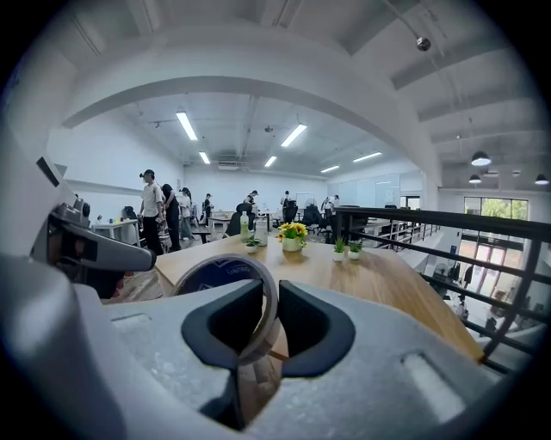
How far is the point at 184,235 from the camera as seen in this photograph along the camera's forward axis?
360.8 centimetres

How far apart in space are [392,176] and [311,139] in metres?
3.21

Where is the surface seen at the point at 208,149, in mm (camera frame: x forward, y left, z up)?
(4554, 2565, 2751)

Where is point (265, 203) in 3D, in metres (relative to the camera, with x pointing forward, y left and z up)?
(5.618, 0.324, 0.670)

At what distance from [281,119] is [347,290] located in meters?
4.02

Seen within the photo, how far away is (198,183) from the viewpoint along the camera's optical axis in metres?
5.21

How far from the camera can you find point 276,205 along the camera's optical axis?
567.8cm

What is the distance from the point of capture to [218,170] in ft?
17.51

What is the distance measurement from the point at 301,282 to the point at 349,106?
6.003 feet

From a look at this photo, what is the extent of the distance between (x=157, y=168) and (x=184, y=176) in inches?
75.21

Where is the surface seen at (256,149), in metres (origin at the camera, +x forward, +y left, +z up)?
(4.887, 0.682, 2.780)

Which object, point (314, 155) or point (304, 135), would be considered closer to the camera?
point (304, 135)

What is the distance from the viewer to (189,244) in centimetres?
305.9

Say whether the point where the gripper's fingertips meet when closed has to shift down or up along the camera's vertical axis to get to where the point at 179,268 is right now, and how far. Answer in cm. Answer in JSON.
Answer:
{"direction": "down", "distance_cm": 16.2}

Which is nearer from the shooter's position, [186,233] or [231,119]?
[231,119]

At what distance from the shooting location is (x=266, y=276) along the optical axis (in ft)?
0.36

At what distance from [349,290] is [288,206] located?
300.6 centimetres

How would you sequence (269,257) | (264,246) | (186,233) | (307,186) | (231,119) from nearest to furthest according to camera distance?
(269,257)
(264,246)
(231,119)
(186,233)
(307,186)

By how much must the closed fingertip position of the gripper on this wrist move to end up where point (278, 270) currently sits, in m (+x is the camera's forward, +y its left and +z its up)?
(0.414, -0.030, -0.163)

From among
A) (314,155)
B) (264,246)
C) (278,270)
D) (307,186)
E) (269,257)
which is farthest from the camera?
(307,186)

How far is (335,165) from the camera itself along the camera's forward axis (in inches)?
204.40

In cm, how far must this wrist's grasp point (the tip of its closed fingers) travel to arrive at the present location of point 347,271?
52.5

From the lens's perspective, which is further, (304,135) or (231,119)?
(304,135)

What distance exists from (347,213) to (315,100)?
122.9 centimetres

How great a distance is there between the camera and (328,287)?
386 millimetres

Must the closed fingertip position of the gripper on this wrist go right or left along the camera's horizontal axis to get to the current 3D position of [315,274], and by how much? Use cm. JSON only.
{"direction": "right", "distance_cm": 17.5}

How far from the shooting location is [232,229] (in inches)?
66.96
